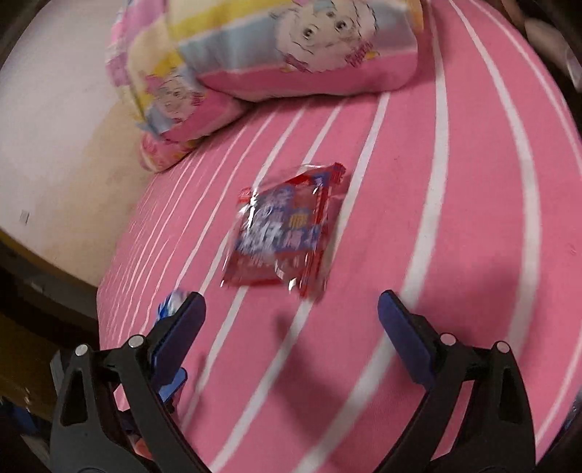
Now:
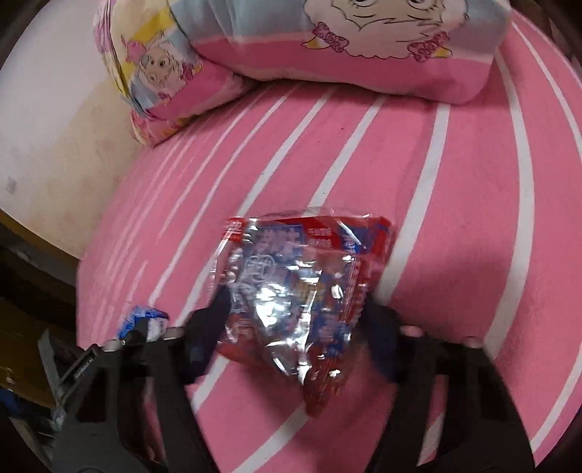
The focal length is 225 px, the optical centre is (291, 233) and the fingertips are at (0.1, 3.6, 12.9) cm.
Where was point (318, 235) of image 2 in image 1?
[301, 187]
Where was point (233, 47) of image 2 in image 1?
[231, 78]
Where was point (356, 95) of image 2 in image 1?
[326, 101]
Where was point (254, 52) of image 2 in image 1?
[247, 80]
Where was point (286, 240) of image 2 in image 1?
[282, 197]
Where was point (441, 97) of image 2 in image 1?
[382, 87]
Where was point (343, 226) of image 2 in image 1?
[314, 175]
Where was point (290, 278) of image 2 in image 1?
[284, 216]
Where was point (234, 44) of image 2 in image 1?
[231, 75]
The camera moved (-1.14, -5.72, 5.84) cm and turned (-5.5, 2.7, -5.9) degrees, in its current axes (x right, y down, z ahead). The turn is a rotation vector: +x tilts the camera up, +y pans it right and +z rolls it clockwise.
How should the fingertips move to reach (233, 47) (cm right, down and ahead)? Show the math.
In image 1: (231, 78)
Lens distortion: too large to triangulate
Depth ≈ 16.9 cm
Right of the camera ≈ -6.1 cm
Down from the camera ≈ -19.4 cm
From the fingertips = (right, down, depth) − fingertips = (-6.1, -19.4, 16.9) − (0.1, 3.6, 12.9) = (-6.2, -23.0, 4.0) cm
Between the fingers? no
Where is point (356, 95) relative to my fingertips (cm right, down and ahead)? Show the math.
In image 1: (326, 101)
Lens distortion: too large to triangulate
Depth ≈ 18.5 cm
Right of the camera ≈ 6.4 cm
Down from the camera ≈ -13.6 cm
From the fingertips = (right, down, depth) − fingertips = (6.4, -13.6, 18.5) − (0.1, 3.6, 12.9) = (6.3, -17.2, 5.6) cm
Between the fingers? no
